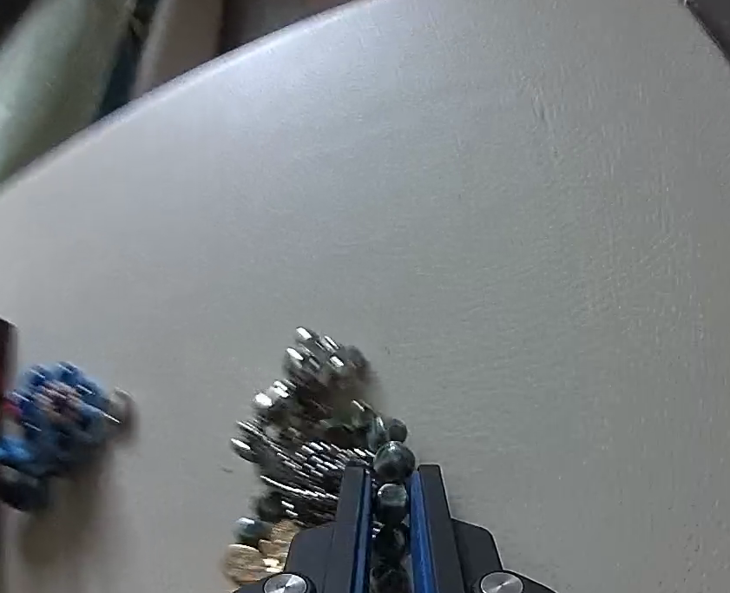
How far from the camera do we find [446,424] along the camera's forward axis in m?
0.138

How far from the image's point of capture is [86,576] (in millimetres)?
162

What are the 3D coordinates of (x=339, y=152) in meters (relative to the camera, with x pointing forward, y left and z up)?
(0.190, 0.009, 0.052)

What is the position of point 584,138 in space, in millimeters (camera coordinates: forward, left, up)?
(154, -68, 51)

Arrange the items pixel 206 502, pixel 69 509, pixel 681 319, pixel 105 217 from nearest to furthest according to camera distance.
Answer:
pixel 681 319 → pixel 206 502 → pixel 69 509 → pixel 105 217

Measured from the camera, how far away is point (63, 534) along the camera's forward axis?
174 mm

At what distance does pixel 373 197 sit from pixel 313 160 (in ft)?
0.109

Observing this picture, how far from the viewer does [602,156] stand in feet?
0.488

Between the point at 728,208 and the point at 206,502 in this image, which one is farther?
the point at 206,502

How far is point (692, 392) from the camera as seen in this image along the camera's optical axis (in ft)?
0.373

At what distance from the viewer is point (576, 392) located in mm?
127

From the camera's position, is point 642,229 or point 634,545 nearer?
point 634,545

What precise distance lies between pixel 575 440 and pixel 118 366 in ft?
0.543

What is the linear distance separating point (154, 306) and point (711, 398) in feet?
0.623

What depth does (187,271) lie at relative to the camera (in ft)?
0.645

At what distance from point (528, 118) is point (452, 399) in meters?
0.095

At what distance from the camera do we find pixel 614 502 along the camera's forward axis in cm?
11.2

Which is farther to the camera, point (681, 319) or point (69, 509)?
point (69, 509)

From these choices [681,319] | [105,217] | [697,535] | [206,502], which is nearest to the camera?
[697,535]

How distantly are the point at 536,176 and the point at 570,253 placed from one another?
0.029 metres

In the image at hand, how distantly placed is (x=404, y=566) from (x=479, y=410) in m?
0.045

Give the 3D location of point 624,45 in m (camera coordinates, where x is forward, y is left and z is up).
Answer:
(0.161, -0.091, 0.092)

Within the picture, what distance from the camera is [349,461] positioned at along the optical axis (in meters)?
0.135
